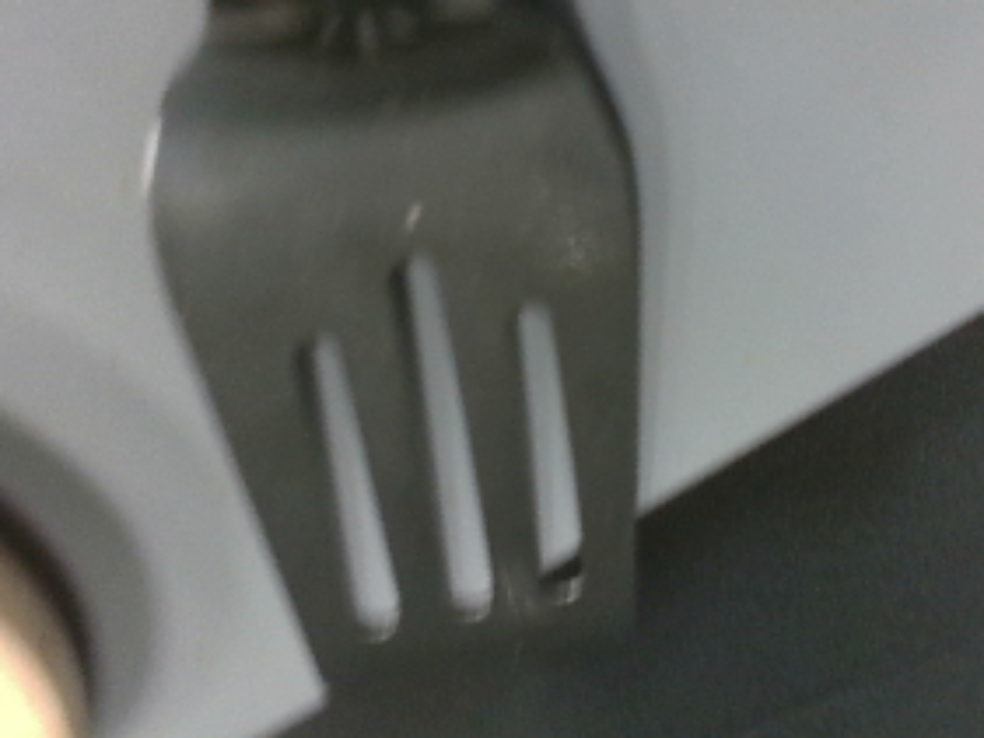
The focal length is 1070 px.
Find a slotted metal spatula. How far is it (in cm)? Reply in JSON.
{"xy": [355, 166], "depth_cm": 7.9}
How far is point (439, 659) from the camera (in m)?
0.14
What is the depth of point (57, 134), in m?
0.09
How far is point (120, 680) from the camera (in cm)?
13.2
